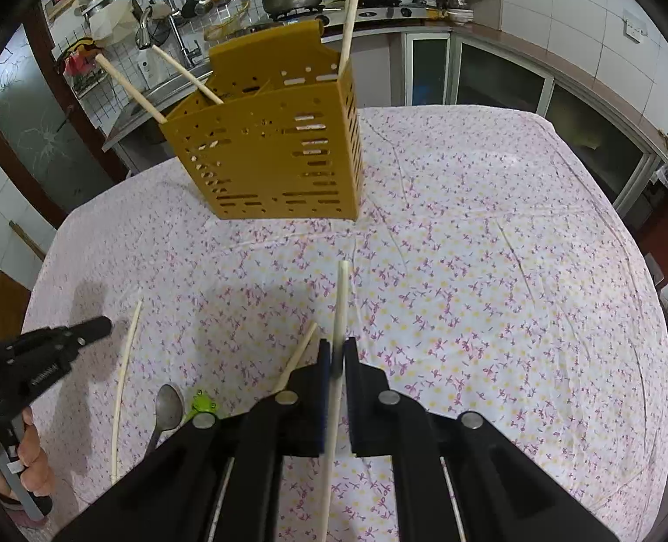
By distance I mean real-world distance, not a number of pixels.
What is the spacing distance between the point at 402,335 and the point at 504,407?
9.5cm

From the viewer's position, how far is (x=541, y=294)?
178 mm

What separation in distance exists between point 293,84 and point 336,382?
0.240 meters

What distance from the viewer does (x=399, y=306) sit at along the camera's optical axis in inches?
7.70

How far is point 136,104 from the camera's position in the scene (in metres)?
0.731

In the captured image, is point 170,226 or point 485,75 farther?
point 485,75

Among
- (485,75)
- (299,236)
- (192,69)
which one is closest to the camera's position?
(299,236)

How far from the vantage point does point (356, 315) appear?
198 millimetres

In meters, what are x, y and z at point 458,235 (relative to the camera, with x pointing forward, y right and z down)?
(0.218, 0.109, -0.032)

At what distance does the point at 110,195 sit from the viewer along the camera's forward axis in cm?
37.3

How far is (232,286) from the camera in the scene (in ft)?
0.746

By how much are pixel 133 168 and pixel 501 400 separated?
107.2 cm

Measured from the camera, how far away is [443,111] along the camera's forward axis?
325mm

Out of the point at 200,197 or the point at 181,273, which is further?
the point at 200,197

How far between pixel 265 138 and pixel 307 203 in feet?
0.246

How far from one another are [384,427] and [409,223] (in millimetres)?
195

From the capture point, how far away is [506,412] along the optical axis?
0.141m

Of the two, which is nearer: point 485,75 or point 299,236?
point 299,236

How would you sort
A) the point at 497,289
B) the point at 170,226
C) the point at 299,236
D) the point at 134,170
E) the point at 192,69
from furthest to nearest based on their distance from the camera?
the point at 192,69, the point at 134,170, the point at 170,226, the point at 299,236, the point at 497,289

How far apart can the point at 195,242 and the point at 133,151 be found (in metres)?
0.793

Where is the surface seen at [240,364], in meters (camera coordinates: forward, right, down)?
(0.191, -0.072, 0.072)

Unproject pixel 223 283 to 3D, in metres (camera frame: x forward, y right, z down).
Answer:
(0.230, -0.100, 0.011)

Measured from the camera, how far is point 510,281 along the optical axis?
0.189 m
